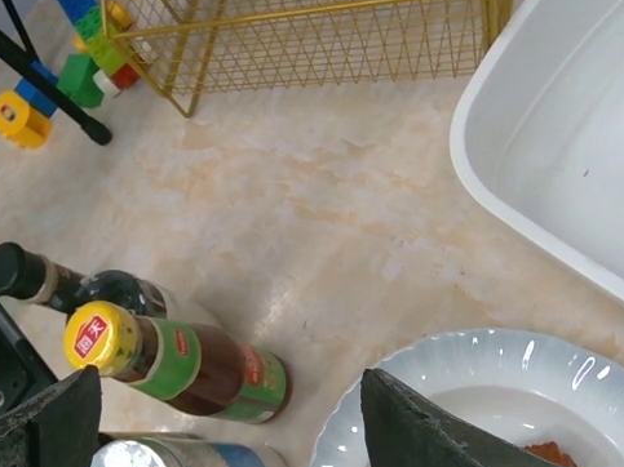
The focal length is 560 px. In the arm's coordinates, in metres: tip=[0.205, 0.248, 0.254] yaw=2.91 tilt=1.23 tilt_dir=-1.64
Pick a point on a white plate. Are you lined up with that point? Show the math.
White plate: pixel (535, 390)
Spot straight below the gripper: (392, 447)
Error right in the image ≈ 0.086 m
Error up in the image ≈ 0.026 m
Image right, in the arm's axes = (cos(yaw), sin(yaw)) = (cos(2.91), sin(2.91)) = (-0.973, 0.230)
Image up, in the arm's axes = (-sin(yaw), cos(yaw)) = (-0.230, -0.973)
Move = error right · image right + error up · image up = 0.086 · (-0.973, 0.230) + 0.026 · (-0.230, -0.973) = (-0.090, -0.006) m
New position = tip + move = (0.205, 0.248) + (-0.090, -0.006) = (0.115, 0.242) m
Length of the move = √((-0.090)² + (-0.006)²) = 0.090 m
Lined up (within 0.02 m)? 0.090 ≥ 0.02, so no
